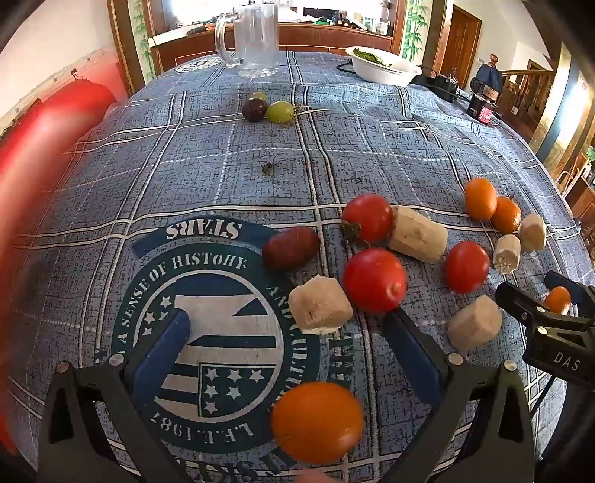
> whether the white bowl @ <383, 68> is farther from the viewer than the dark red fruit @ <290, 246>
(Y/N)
Y
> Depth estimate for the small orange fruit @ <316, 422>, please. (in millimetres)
62 millimetres
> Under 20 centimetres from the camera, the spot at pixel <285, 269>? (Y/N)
Y
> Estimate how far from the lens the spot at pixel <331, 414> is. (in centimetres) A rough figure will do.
6 centimetres
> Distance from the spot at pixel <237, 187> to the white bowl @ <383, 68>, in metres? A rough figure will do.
0.34 metres
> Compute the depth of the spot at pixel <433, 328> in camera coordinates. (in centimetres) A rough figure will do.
10 centimetres
